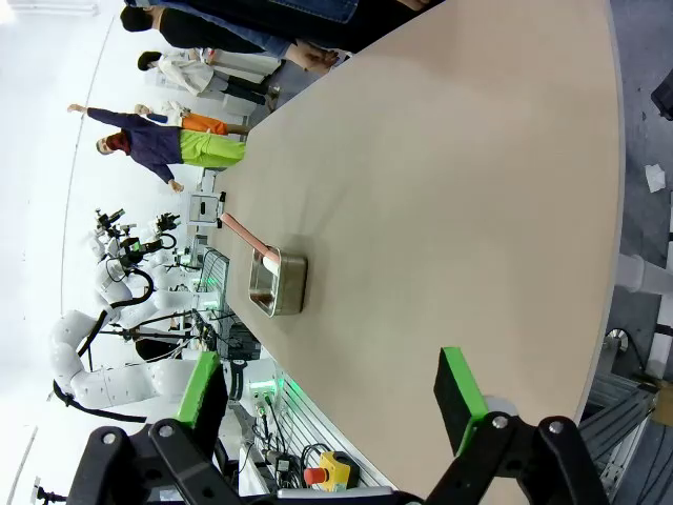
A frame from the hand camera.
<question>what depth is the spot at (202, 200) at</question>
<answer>255.4 cm.</answer>
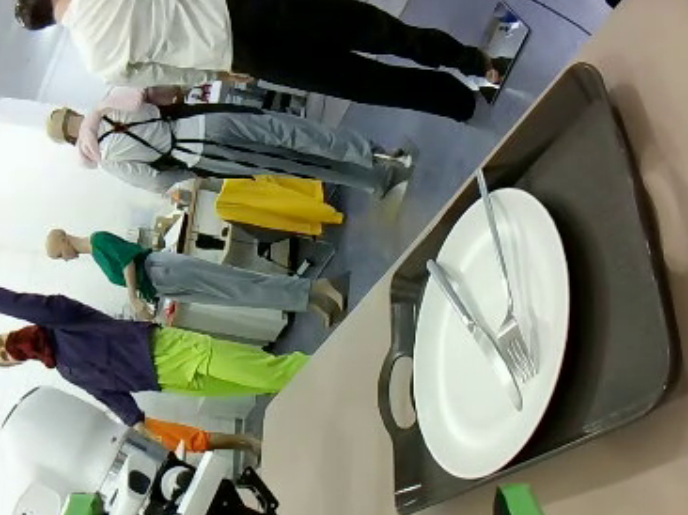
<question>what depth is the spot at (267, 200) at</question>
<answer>354.7 cm.</answer>
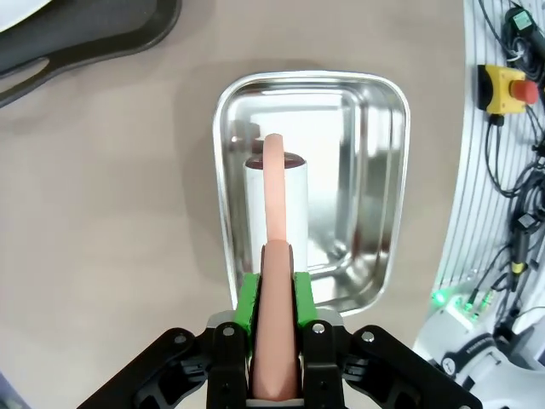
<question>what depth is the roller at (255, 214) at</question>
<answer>19.2 cm.</answer>
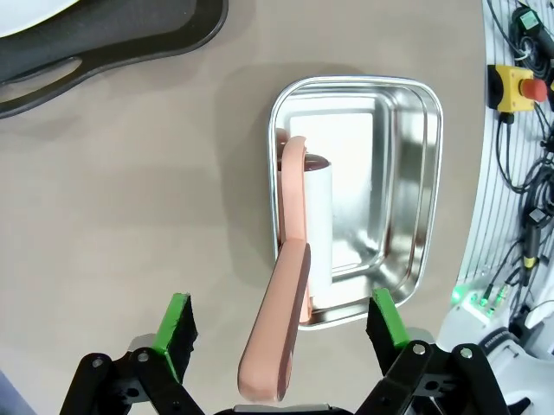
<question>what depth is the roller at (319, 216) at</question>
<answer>20.9 cm.</answer>
